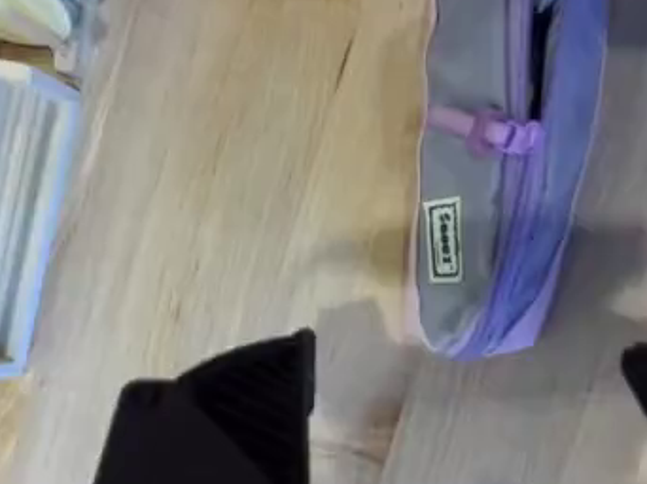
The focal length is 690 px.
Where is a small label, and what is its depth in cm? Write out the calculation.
Location: (441, 210)
Opposite edges: (441, 200), (446, 283)
Span in pixels = √((446 - 441)² + (283 - 200)²) = 83 px
True span ≈ 3.9 cm
Distance from the camera = focal length · true span / span in pixels = 690 · 3.9 / 83 = 32.4 cm
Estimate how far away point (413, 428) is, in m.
0.387
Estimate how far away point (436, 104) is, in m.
0.321
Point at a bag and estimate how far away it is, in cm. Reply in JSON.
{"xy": [517, 51], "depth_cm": 28.0}
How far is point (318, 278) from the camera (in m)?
0.400
